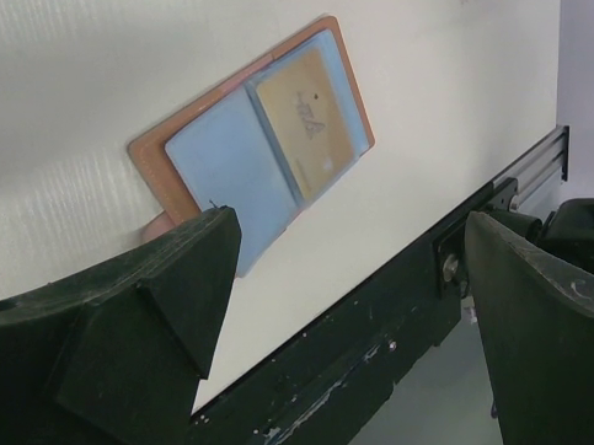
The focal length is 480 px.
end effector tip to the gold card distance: 16.9 cm
